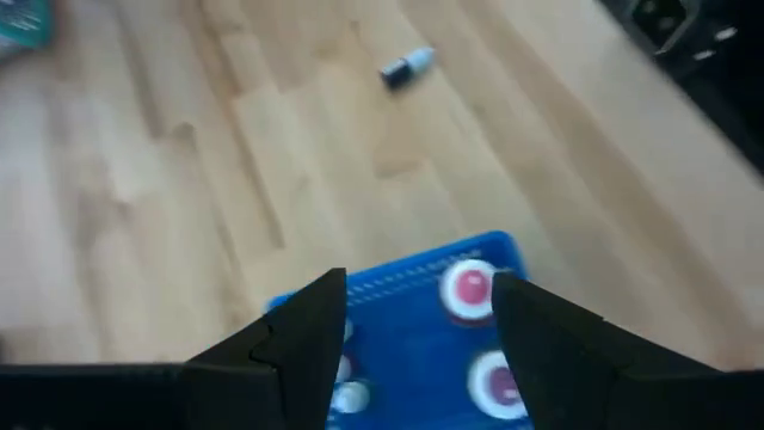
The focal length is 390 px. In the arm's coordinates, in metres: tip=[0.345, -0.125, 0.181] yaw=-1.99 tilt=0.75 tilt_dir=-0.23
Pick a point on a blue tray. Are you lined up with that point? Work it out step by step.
Blue tray: pixel (412, 351)
Going straight down, the gripper lands at: (443, 339)
Gap right in the image ≈ -0.021 m
Gap up in the image ≈ -0.007 m
Image right, in the arm's axes = (cos(yaw), sin(yaw)) = (cos(-1.99), sin(-1.99)) = (-0.407, -0.913)
Image up, in the arm's axes = (-sin(yaw), cos(yaw)) = (0.913, -0.407)
Move = gap right × image right + gap up × image up = -0.021 × (-0.407, -0.913) + (-0.007) × (0.913, -0.407) = (0.002, 0.022) m
New position = tip + move = (0.345, -0.125) + (0.002, 0.022) = (0.347, -0.103) m
Length of the move = √(0.002² + 0.022²) = 0.022 m
Lined up (within 0.02 m)? 0.022 ≥ 0.02, so no
